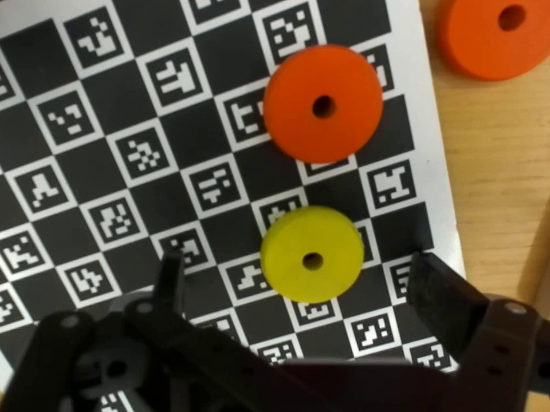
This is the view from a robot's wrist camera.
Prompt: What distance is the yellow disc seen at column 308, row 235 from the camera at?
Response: It's roughly 0.148m from the lens.

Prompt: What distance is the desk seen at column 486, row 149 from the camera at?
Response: It's roughly 0.152m from the lens.

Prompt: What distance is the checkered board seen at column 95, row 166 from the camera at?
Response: It's roughly 0.150m from the lens.

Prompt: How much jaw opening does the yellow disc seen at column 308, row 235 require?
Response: Close to 0.037m.

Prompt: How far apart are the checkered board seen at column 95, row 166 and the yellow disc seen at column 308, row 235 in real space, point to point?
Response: approx 0.079m

